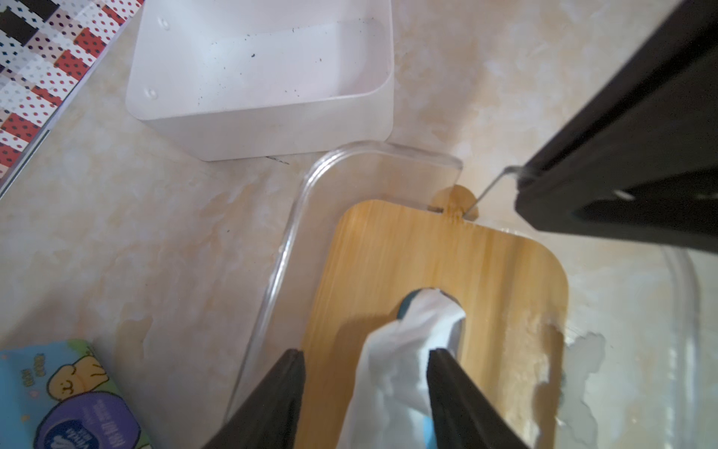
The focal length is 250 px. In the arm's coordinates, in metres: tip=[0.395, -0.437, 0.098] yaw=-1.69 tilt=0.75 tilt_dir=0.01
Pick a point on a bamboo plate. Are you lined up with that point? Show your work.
Bamboo plate: at (485, 280)
Going straight down, the gripper lands at: (366, 358)
Offset right in the image: about 0.054 m
Offset up in the image: about 0.031 m
Image right, in the arm's axes = (cos(yaw), sin(yaw)) = (cos(-1.69), sin(-1.69)) = (-0.119, -0.993)
Image up, in the arm's axes = (-sin(yaw), cos(yaw)) = (0.993, -0.119)
Move = offset right * image right + offset up * image up = 0.054 * (-0.119, -0.993) + 0.031 * (0.993, -0.119) = (0.024, -0.057) m
Goal = tip + move = (0.395, -0.437) + (0.024, -0.057) = (0.419, -0.494) m
Distance to move = sqrt(0.024^2 + (-0.057)^2) = 0.062 m
Lined up (within 0.02 m)? 0.062 >= 0.02, so no
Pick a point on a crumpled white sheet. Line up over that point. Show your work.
Crumpled white sheet: at (404, 341)
Going straight down, the gripper lands at: (366, 358)
Offset right in the image: about 0.016 m
Offset up in the image: about 0.007 m
Image right, in the arm's axes = (cos(yaw), sin(yaw)) = (cos(-1.69), sin(-1.69)) = (-0.119, -0.993)
Image up, in the arm's axes = (-sin(yaw), cos(yaw)) = (0.993, -0.119)
Move = offset right * image right + offset up * image up = 0.016 * (-0.119, -0.993) + 0.007 * (0.993, -0.119) = (0.005, -0.017) m
Goal = tip + move = (0.395, -0.437) + (0.005, -0.017) = (0.400, -0.454) m
Distance to move = sqrt(0.005^2 + (-0.017)^2) = 0.018 m
Lined up to begin with (within 0.02 m)? 0.018 < 0.02, so yes
